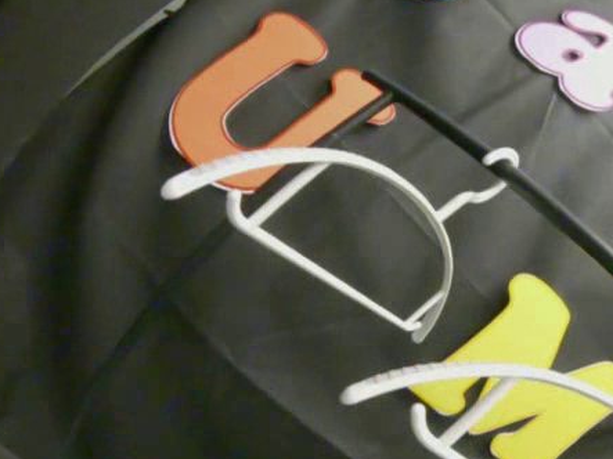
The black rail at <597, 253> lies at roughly 25.7 cm from the camera.
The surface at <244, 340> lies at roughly 64.6 cm from the camera.
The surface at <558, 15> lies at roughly 60.5 cm from the camera.
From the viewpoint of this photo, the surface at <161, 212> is 66.5 cm away.
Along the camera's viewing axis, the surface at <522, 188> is 30.4 cm out.
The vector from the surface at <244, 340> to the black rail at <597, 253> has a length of 51.7 cm.
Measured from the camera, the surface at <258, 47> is 65.1 cm away.
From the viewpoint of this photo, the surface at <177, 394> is 66.4 cm away.
